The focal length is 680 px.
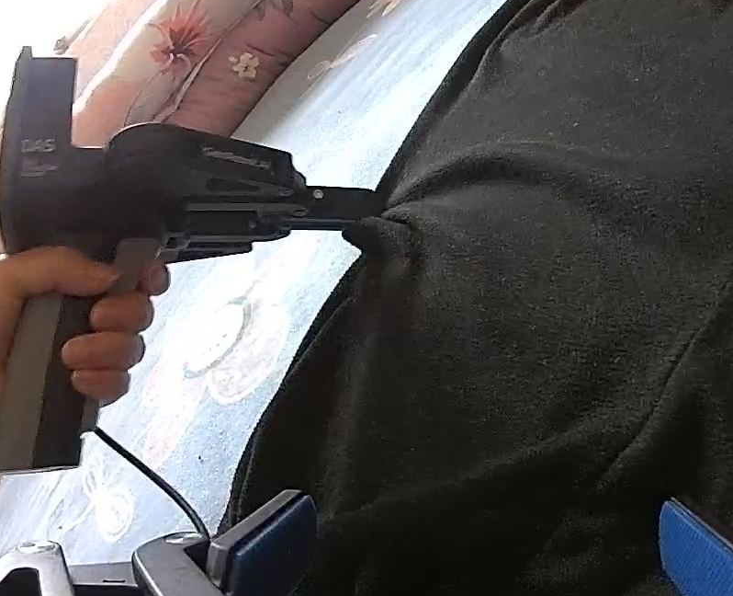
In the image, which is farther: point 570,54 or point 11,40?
point 11,40

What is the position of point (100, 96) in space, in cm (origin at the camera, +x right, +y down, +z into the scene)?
(-31.2, -23.1, 70.2)

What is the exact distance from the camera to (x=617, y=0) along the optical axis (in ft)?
1.150

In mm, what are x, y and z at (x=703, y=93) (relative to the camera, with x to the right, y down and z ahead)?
(136, -88, 242)

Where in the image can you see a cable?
(164,487)

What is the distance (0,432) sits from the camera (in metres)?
0.240

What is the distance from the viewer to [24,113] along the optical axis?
24.6 centimetres

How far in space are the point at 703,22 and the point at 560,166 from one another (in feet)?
0.389

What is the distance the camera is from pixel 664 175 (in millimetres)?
221

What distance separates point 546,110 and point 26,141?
0.790ft

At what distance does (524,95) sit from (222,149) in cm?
16.6

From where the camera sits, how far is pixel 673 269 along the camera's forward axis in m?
0.190

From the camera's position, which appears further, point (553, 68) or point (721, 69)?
point (553, 68)

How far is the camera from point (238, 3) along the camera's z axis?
72.7 cm

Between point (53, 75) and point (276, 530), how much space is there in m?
0.232

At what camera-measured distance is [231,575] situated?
95 mm

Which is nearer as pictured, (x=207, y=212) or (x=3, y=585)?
(x=3, y=585)

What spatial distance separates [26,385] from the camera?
24.5cm
